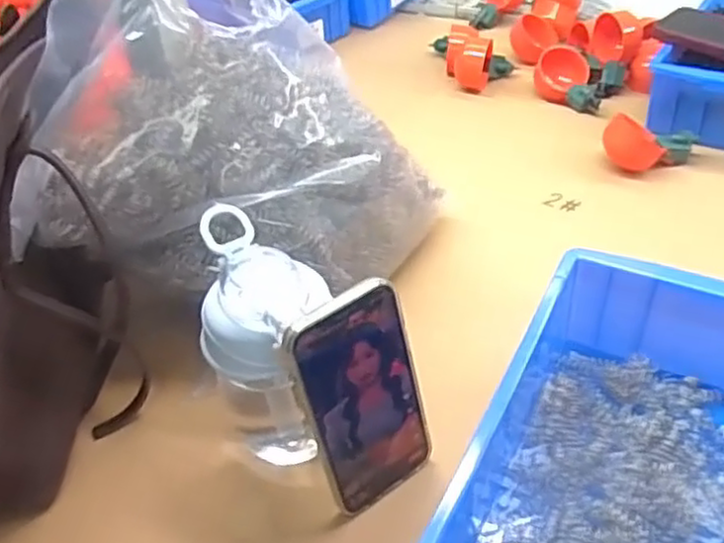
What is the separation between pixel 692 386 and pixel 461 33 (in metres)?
0.57

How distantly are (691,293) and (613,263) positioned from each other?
0.172 ft

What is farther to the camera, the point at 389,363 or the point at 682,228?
the point at 682,228

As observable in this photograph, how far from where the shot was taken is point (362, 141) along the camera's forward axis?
54.6 cm

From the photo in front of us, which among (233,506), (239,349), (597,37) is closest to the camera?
(239,349)

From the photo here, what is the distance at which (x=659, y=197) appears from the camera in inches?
27.14

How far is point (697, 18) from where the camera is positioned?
806mm

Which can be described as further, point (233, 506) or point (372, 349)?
point (233, 506)

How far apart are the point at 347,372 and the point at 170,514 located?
152mm

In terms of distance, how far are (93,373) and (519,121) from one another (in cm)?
55.3

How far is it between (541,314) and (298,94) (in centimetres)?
23.5

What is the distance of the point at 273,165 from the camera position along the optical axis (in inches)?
19.71

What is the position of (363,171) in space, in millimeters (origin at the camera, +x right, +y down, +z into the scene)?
(1, -77, 543)

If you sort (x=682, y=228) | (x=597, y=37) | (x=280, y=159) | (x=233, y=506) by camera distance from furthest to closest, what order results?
(x=597, y=37) > (x=682, y=228) > (x=280, y=159) > (x=233, y=506)

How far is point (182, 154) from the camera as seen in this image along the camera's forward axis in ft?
1.57

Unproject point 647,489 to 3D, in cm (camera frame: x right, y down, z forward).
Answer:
(17.2, 13.1, 42.2)

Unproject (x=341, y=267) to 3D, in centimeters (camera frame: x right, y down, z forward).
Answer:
(-1.5, -0.3, 53.7)

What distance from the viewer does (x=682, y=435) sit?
44.6cm

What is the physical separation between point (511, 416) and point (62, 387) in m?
0.30

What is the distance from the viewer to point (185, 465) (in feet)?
1.57

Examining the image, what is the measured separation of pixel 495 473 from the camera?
44.6 centimetres

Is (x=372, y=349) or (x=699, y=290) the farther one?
(x=699, y=290)

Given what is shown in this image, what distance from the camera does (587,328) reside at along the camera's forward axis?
515 mm
